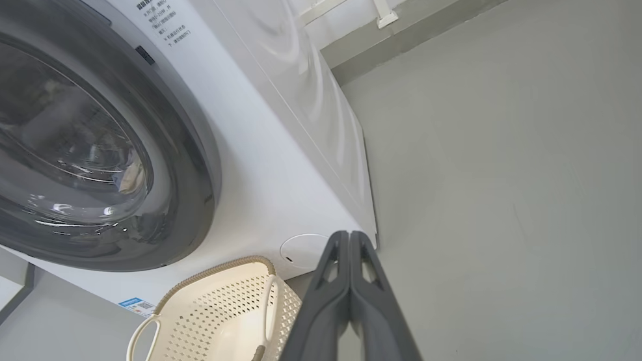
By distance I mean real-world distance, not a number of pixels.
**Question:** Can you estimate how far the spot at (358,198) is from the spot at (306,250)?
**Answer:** Roughly 0.130 metres.

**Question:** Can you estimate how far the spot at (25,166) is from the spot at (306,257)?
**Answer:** Roughly 0.477 metres.

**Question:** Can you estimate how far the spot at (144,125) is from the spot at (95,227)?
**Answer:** Roughly 0.273 metres.

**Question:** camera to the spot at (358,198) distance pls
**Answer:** 0.561 metres.

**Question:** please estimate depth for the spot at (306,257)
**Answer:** About 0.581 metres from the camera.

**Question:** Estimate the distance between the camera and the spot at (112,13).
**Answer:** It's 0.316 metres away.

